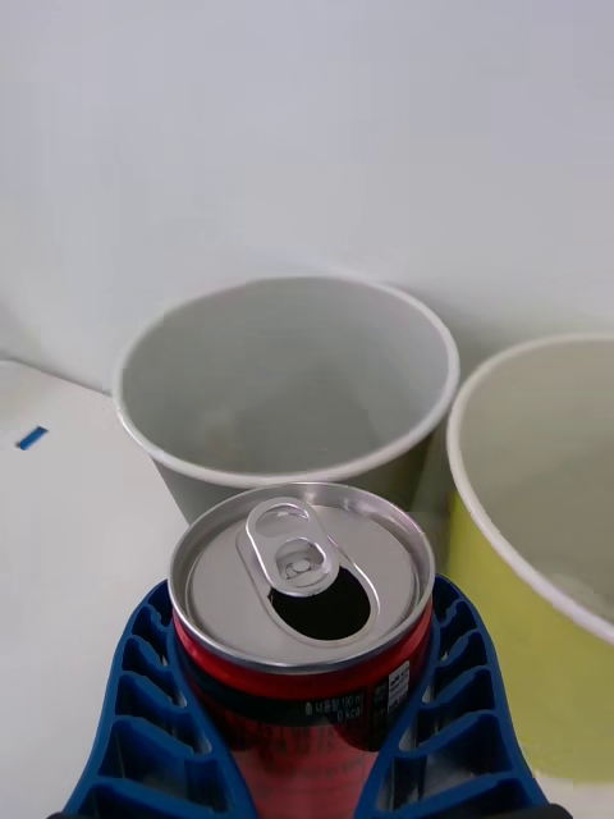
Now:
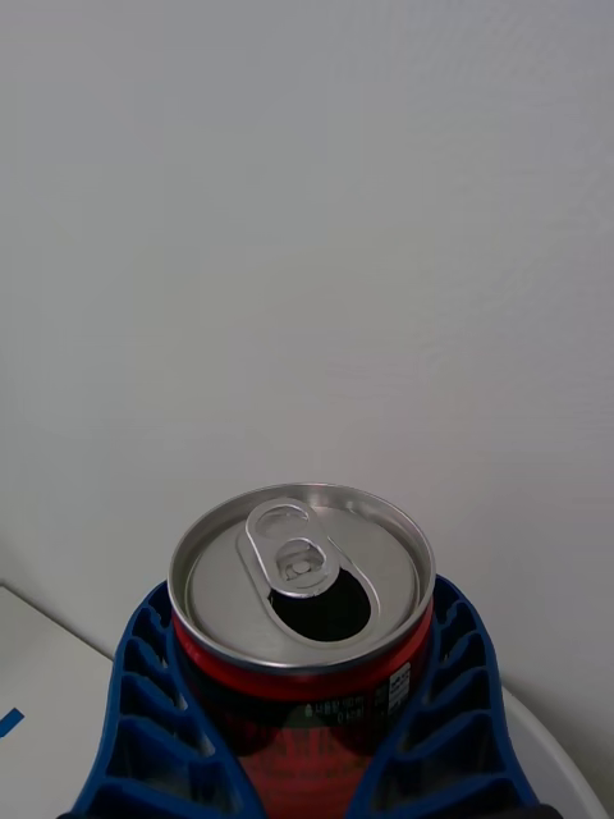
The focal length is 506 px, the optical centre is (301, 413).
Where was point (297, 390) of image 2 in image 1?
[266, 71]
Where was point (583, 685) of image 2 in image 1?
[443, 271]
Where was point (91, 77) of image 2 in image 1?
out of view
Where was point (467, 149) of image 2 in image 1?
out of view
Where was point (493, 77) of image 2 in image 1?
out of view
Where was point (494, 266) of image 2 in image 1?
out of view
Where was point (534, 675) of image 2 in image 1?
[416, 275]
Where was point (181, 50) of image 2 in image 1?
out of view
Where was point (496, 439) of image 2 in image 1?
[392, 84]
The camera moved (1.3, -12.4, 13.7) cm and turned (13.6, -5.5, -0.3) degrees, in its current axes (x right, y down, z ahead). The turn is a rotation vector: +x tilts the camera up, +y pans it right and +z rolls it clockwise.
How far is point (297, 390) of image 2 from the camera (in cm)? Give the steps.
Same point in image 1: (266, 71)
Lens distortion: small
Corrected for the turn = (266, 71) rotated by (-13.6, 5.5, 0.3) degrees = (317, 225)
Parallax in y = 225 − 390 = -165 px
Pixels from centre = 225 − 413 = -188 px
Depth = (focal length × move down − pixels from centre × move ahead) / parallax = (506 × (-12.4) − (-188) × 13.7) / (-165) = (-6274.4 − (-2575.6)) / (-165) = -3698.8 / (-165) = 22.4 cm
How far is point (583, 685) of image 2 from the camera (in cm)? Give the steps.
Same point in image 1: (443, 271)
Lens distortion: small
Corrected for the turn = (443, 271) rotated by (-13.6, 5.5, 0.3) degrees = (491, 393)
Parallax in y = 393 − 685 = -292 px
Pixels from centre = 393 − 413 = -20 px
Depth = (focal length × move down − pixels from centre × move ahead) / parallax = (506 × (-12.4) − (-20) × 13.7) / (-292) = (-6274.4 − (-274)) / (-292) = -6000.4 / (-292) = 20.5 cm
